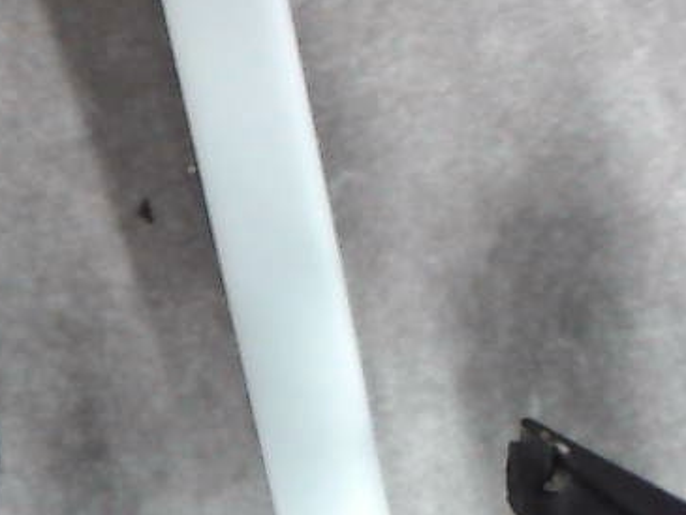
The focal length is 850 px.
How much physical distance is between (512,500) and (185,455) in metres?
0.06

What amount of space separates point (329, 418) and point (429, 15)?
0.08m

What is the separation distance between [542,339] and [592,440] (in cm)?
2.1

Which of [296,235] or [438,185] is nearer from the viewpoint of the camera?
[296,235]

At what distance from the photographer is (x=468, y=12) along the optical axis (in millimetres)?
164

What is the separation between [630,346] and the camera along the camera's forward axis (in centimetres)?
16.4

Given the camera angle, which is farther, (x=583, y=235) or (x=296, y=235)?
(x=583, y=235)

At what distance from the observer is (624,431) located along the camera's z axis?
163 millimetres

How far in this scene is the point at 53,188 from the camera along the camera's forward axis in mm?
147

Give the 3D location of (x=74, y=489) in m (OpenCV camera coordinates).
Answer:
(-0.047, 0.040, 0.144)

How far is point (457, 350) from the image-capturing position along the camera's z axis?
0.16 metres

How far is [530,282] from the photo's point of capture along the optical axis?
6.38 inches

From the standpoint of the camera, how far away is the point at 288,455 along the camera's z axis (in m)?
0.13

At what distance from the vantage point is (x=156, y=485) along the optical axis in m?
0.15

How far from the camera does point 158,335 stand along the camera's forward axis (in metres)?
0.15

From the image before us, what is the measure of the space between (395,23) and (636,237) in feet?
0.20

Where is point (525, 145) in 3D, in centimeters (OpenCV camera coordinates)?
(3.4, -2.1, 16.4)

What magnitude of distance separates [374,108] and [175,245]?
4.5 cm

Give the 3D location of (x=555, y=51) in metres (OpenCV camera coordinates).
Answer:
(0.039, -0.039, 0.166)

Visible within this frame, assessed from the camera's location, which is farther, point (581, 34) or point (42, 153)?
point (581, 34)

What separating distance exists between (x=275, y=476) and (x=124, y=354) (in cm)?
3.6
